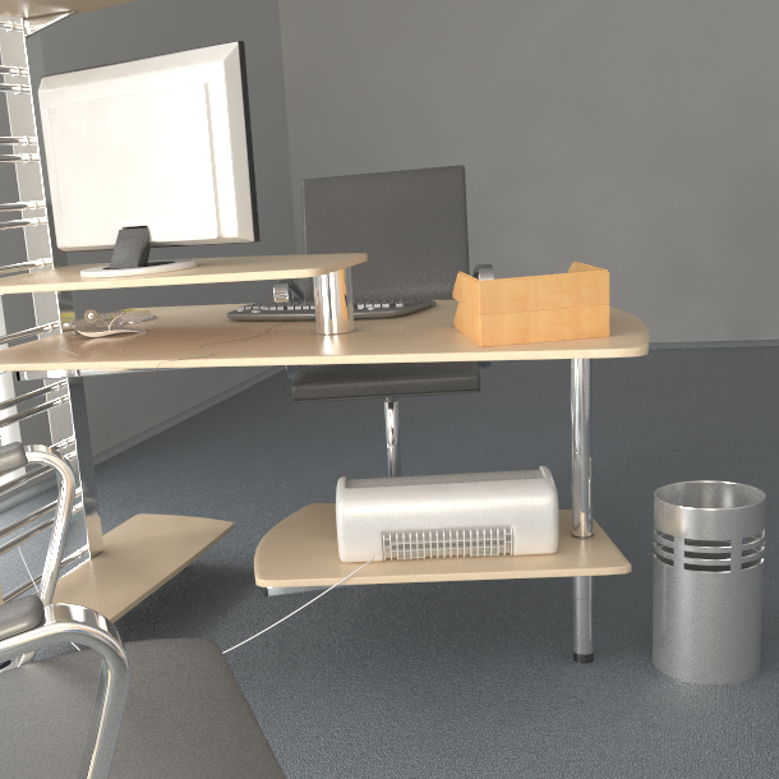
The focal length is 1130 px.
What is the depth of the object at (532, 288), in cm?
212.3
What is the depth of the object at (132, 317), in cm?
293.6
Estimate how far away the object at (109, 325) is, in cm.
265.6
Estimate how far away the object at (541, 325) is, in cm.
213.8
